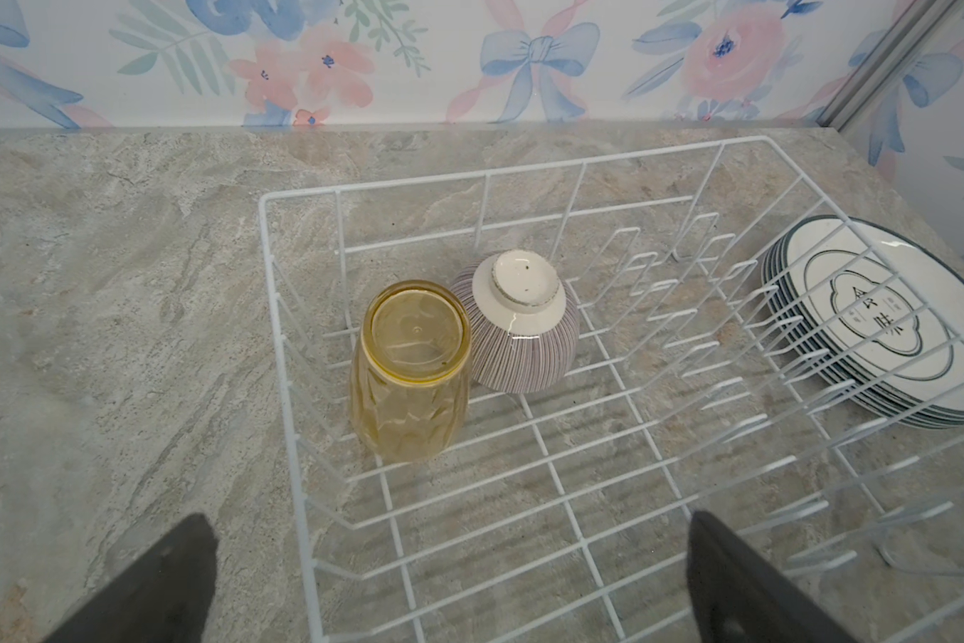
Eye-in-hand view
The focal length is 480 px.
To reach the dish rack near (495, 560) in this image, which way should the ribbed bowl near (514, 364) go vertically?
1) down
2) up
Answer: 1)
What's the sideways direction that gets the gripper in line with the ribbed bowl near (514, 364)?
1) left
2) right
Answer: 2)
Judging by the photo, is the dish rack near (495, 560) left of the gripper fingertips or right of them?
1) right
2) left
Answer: 1)
